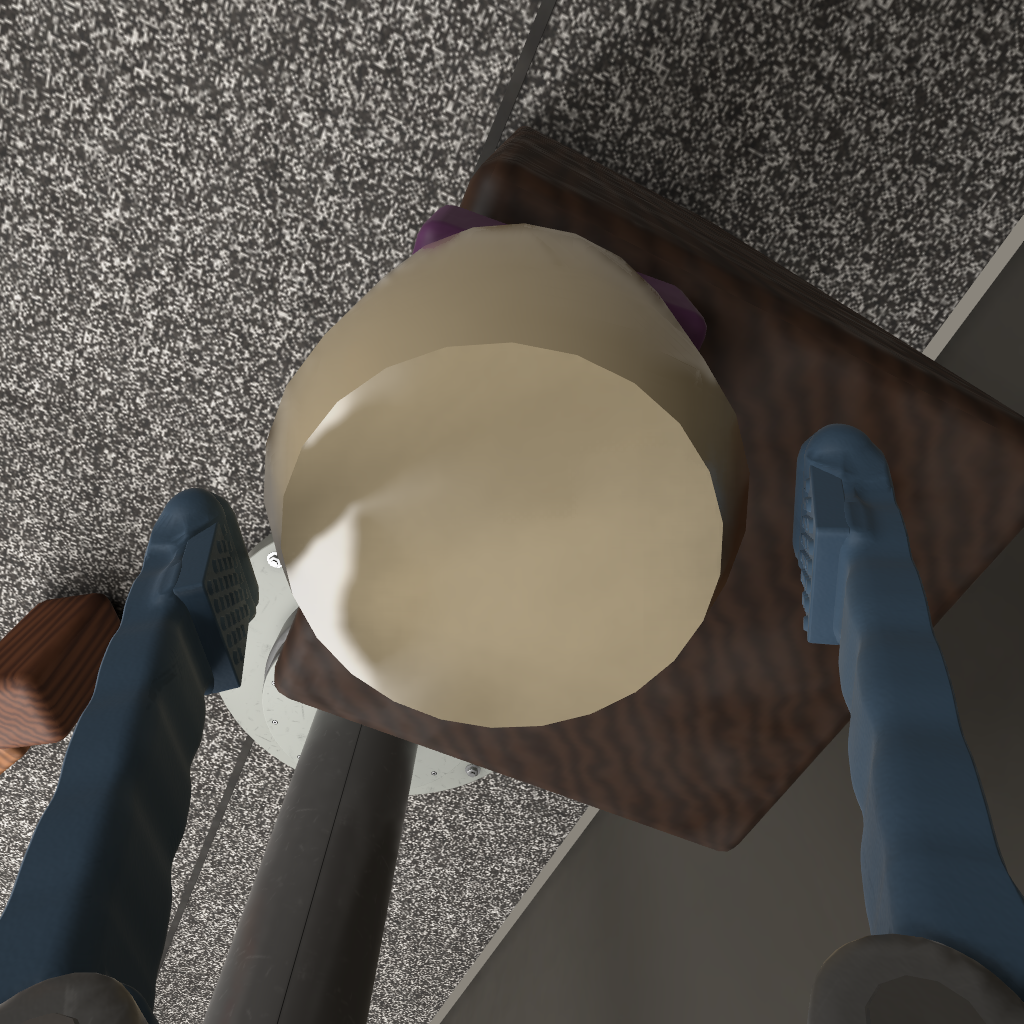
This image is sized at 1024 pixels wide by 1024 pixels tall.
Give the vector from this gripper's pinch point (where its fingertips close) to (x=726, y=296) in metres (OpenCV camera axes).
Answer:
(0.075, -0.077, 0.091)

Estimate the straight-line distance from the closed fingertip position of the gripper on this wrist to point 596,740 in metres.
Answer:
0.221

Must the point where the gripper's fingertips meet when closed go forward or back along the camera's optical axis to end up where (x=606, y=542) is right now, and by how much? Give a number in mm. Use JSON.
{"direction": "back", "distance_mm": 24}

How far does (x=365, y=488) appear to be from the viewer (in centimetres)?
14.9

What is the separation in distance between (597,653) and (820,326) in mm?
174

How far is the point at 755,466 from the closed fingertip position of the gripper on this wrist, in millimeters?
154

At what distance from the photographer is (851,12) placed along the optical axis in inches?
31.88

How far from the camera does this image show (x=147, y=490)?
1.099m

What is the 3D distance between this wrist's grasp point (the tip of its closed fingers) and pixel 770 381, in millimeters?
149

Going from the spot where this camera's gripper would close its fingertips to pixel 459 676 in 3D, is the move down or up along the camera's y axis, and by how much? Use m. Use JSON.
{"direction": "down", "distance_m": 0.035}

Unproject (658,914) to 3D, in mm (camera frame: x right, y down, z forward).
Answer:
(206, 565, 1069)

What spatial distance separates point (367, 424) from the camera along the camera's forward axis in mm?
143

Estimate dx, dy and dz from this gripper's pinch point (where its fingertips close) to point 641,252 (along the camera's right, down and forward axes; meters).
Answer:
(0.044, -0.090, 0.085)

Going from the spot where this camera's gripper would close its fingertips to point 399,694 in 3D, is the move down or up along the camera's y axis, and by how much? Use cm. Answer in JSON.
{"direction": "down", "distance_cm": 4.0}

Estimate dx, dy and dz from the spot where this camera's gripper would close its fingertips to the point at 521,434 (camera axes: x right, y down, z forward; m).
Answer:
(0.001, -0.016, -0.034)

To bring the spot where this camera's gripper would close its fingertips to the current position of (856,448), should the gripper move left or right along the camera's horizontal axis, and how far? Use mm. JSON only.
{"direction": "right", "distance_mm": 68}

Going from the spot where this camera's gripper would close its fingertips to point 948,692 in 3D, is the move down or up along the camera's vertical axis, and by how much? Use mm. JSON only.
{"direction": "down", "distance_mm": 22}

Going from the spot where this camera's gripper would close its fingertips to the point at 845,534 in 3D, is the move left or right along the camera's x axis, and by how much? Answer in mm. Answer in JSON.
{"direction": "right", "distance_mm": 57}

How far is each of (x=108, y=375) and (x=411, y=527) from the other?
1.028 meters

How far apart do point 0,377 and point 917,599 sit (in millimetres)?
1196
